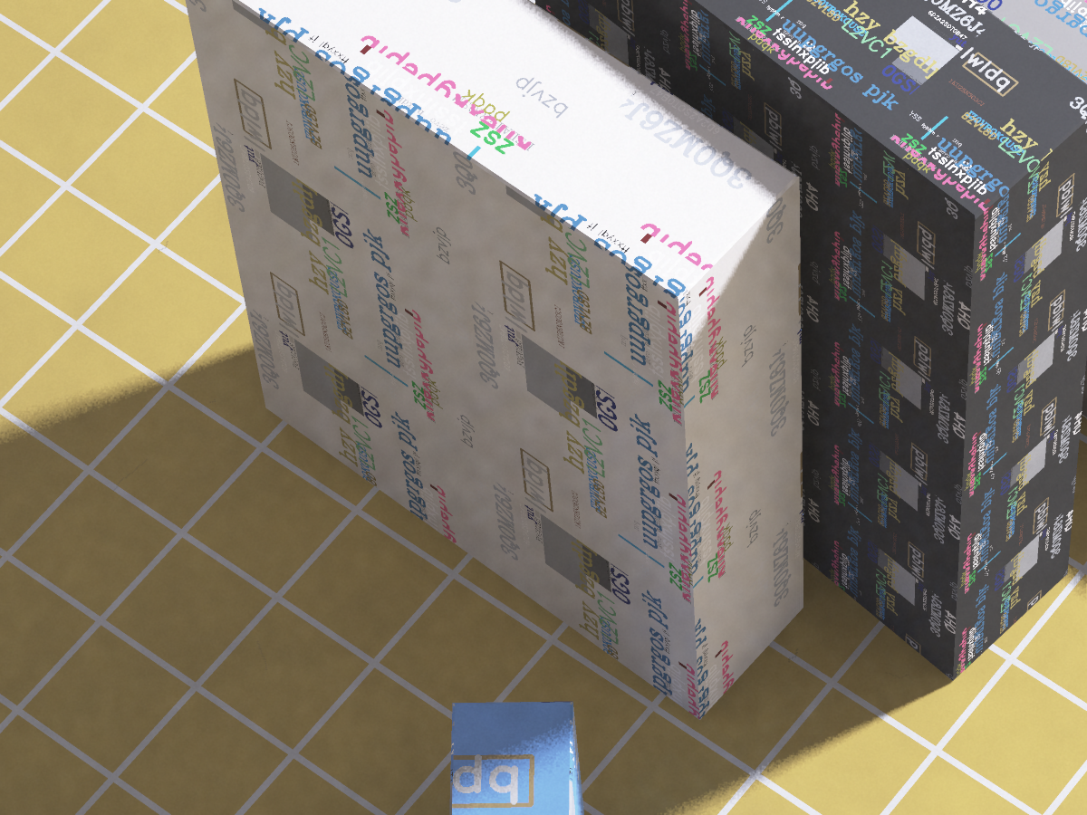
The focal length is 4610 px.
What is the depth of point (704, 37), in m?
1.357
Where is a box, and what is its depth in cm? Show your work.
Location: (526, 309)
Endpoints: (195, 49), (802, 486)
Apparent size = sqrt((802 - 195)^2 + (486 - 49)^2) = 748 px
True size ≈ 24.1 cm
Depth = focal length * true size / apparent size = 4610 * 24.1 / 748 = 148.5 cm
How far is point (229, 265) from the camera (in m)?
1.640
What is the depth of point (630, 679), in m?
1.543
